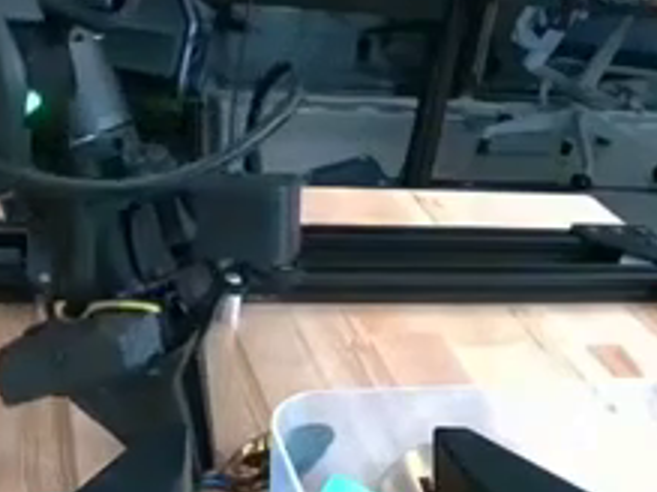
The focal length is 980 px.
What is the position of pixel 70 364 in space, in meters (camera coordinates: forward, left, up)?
(0.316, 0.086, -0.039)

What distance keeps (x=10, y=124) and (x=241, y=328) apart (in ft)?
0.926

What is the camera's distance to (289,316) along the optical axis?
0.587 metres

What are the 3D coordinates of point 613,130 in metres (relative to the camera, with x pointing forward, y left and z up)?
(3.664, -1.018, 0.413)

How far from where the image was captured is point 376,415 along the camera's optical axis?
0.411 meters

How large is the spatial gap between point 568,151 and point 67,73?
3.427 metres

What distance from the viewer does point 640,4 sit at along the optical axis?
2257 mm

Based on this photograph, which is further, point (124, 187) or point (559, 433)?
point (559, 433)

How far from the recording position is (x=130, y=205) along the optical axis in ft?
1.152

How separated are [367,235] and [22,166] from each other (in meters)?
0.393

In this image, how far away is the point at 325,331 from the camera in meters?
0.575

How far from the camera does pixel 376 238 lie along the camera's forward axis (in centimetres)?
67.4

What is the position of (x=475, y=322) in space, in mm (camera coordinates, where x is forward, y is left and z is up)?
(616, -89, -48)

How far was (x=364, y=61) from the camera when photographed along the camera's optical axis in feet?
11.931

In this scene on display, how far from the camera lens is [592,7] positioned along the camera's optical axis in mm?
2306

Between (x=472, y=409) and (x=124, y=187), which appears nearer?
(x=124, y=187)

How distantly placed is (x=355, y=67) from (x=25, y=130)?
3381mm

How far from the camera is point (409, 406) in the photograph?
0.422 m

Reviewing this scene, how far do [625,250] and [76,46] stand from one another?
1.573 ft

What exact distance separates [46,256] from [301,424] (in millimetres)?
119
